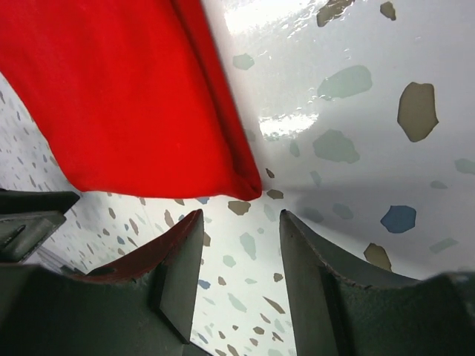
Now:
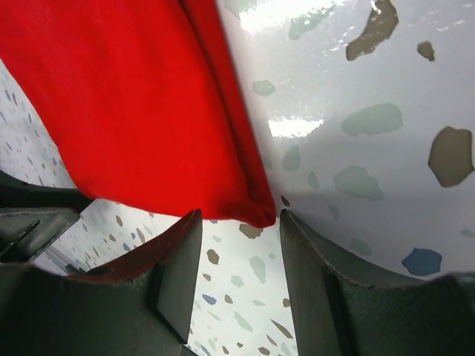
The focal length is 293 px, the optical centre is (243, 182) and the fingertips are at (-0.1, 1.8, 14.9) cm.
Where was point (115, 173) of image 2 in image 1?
[107, 162]
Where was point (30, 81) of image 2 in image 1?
[19, 75]
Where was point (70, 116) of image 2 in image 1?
[60, 108]
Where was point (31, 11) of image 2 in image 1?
[16, 3]
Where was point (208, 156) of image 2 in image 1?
[195, 134]
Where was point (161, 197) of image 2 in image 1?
[152, 181]
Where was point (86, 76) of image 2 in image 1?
[75, 65]
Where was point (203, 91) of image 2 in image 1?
[187, 68]
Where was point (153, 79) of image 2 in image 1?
[139, 62]
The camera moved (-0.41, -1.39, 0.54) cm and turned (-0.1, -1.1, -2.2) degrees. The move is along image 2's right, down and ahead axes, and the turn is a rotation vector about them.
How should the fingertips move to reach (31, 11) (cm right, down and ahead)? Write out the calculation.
Match in image 1: (16, 3)
Lens distortion: small
Corrected for the turn = (16, 3) rotated by (0.1, 1.1, 2.2) degrees = (32, -4)
Shift in y = -4 - 11 = -15 px
Pixels from centre = -4 - 182 = -186 px
Depth = (focal length × move down - pixels from centre × move ahead) / shift = (293 × (-1.39) - (-186) × 0.54) / (-15) = (-407.27 - (-100.44)) / (-15) = -306.83 / (-15) = 20.5 cm
Right of the camera ≈ -15.0 cm
Down from the camera ≈ -12.1 cm
Offset = (right, down, depth) - fingertips = (-15.0, -12.1, 20.5) - (-0.1, 1.8, 14.9) = (-14.9, -13.9, 5.6) cm
Would closing now pinch that exact spot? no
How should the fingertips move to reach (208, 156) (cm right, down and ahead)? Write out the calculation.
Match in image 1: (195, 134)
Lens distortion: small
Corrected for the turn = (195, 134) rotated by (0.1, 1.1, 2.2) degrees = (203, 132)
Shift in y = 132 - 156 = -24 px
Pixels from centre = 132 - 182 = -50 px
Depth = (focal length × move down - pixels from centre × move ahead) / shift = (293 × (-1.39) - (-50) × 0.54) / (-24) = (-407.27 - (-27)) / (-24) = -380.27 / (-24) = 15.8 cm
Right of the camera = (x - centre x) × depth / focal length = (208 - 243) × 15.8 / 293 = -1.9 cm
Down from the camera = (y - centre y) × depth / focal length = (156 - 182) × 15.8 / 293 = -1.4 cm
Offset = (right, down, depth) - fingertips = (-1.9, -1.4, 15.8) - (-0.1, 1.8, 14.9) = (-1.8, -3.2, 0.9) cm
Would closing now pinch that exact spot? no
